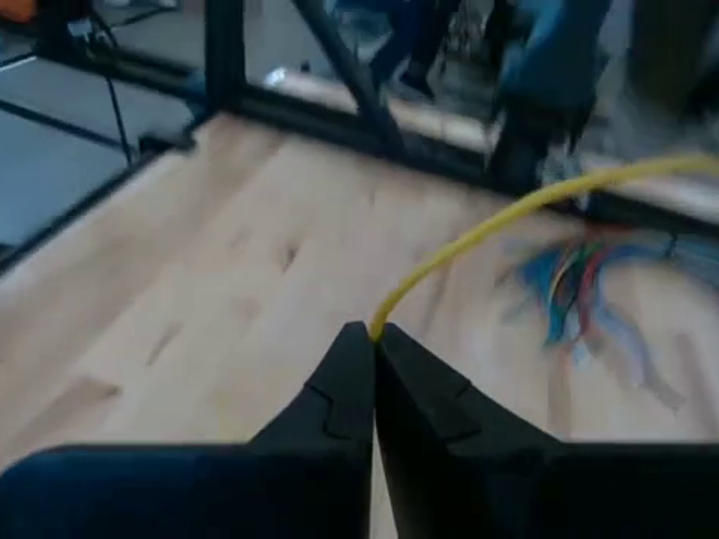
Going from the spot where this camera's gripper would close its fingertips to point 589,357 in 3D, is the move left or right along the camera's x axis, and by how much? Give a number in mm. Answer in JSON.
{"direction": "right", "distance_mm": 172}

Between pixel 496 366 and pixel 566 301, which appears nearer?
pixel 496 366

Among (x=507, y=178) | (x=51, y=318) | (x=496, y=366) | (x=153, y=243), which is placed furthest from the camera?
(x=507, y=178)

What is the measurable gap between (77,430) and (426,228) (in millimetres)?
332

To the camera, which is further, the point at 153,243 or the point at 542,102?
the point at 542,102

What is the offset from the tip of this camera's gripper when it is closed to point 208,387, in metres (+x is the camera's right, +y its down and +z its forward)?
(-0.097, 0.056, 0.190)

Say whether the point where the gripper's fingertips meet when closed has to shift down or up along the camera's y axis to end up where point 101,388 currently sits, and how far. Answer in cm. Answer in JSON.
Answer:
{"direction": "down", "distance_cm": 5.5}

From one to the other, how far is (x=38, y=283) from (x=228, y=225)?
15.4cm

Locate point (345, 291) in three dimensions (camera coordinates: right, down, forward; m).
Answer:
(-0.012, 0.017, 0.388)

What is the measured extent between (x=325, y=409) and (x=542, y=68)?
0.479 metres

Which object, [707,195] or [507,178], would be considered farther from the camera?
[707,195]

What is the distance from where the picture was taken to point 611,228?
0.503 m

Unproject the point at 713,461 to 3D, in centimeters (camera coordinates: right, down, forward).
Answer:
(2.5, 1.4, 3.7)

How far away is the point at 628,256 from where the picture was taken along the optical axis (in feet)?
1.624

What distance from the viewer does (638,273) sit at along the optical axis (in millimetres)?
480

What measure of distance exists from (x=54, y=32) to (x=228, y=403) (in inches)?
22.13

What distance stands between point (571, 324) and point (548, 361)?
1.90 inches

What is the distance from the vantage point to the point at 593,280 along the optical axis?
44.4cm

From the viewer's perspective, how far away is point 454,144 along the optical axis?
57.7cm

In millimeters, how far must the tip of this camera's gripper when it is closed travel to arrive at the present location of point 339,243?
325

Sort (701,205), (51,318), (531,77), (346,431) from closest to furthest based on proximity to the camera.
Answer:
1. (346,431)
2. (51,318)
3. (531,77)
4. (701,205)

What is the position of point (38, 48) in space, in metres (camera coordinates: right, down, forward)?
(-0.417, -0.287, 0.596)

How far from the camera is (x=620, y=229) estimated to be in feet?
1.639

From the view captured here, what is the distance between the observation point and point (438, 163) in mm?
545

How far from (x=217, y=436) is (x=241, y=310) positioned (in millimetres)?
100

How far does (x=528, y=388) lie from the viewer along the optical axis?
1.146 ft

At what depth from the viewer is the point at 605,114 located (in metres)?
0.468
